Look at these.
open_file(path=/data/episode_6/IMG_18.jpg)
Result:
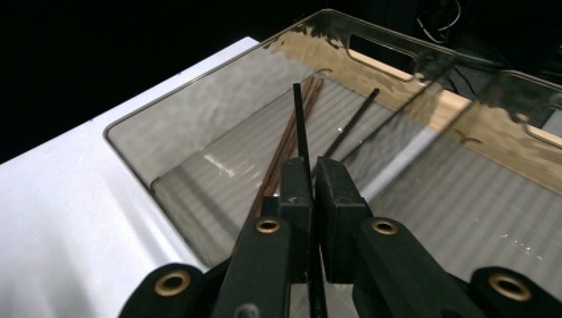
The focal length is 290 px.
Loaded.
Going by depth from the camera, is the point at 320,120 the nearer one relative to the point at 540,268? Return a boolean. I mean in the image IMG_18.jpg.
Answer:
false
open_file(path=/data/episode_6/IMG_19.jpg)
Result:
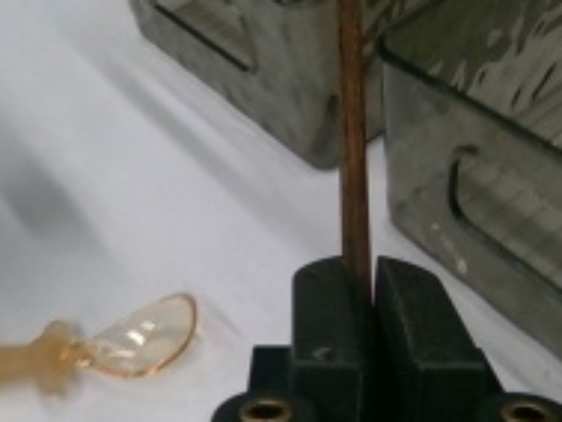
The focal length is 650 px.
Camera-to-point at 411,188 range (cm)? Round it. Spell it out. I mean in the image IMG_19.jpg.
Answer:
twenty-one centimetres
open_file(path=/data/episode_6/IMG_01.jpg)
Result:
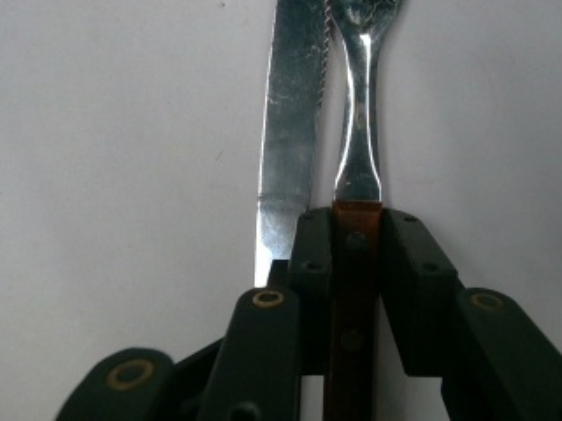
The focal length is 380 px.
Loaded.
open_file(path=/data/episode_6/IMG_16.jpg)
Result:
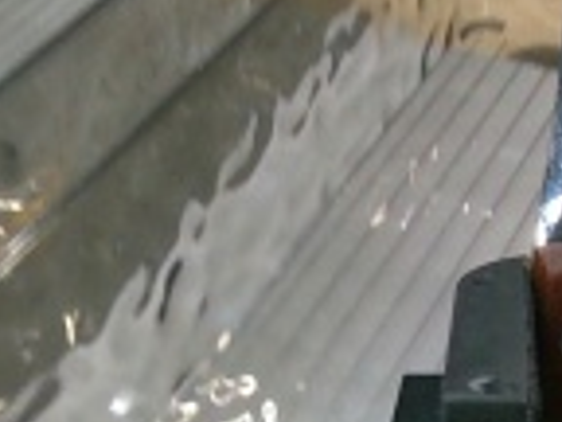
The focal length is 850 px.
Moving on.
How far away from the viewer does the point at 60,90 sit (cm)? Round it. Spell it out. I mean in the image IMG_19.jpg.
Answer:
thirty-two centimetres
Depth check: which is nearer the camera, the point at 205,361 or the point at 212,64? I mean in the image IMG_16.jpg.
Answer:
the point at 212,64
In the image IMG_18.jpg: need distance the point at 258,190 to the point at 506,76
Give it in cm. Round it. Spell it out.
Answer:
twenty-two centimetres
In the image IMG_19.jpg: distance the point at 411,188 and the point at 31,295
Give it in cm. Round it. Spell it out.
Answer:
fifteen centimetres
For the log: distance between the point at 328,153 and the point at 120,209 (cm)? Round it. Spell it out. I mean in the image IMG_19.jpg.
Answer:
nine centimetres
